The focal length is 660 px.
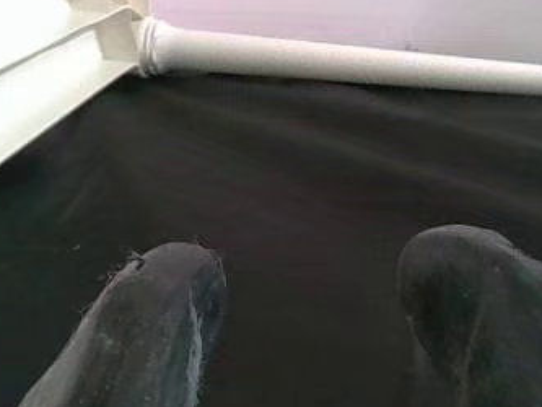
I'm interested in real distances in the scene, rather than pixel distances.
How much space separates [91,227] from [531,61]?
43.7 cm

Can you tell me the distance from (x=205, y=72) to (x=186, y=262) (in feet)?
1.702

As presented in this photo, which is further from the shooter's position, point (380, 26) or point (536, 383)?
point (380, 26)

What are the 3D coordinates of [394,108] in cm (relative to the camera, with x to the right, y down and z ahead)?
(9.6, -7.6, 51.8)

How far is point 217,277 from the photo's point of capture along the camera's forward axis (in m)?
0.093

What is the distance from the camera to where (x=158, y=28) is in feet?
1.901

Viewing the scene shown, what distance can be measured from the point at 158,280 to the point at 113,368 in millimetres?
17

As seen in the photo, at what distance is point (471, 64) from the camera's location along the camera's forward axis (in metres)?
0.552

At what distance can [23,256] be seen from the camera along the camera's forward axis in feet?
1.006

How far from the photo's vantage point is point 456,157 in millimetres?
443

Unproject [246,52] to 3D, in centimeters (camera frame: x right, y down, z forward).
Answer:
(-2.2, -13.3, 57.5)

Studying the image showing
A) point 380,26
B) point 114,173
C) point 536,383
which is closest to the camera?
point 536,383

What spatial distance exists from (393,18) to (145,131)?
27.2 centimetres

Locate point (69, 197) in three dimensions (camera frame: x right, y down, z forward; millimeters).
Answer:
(-112, -4, 363)

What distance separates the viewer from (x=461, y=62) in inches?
21.80

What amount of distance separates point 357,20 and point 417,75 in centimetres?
10.0

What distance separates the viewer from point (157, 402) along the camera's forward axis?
0.065 meters

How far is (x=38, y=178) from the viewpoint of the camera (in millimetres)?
381

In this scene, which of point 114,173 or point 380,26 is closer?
point 114,173

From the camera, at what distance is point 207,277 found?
88 millimetres

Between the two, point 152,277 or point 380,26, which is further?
point 380,26

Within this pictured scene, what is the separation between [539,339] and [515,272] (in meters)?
0.012

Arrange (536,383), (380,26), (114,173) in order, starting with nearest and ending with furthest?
(536,383)
(114,173)
(380,26)
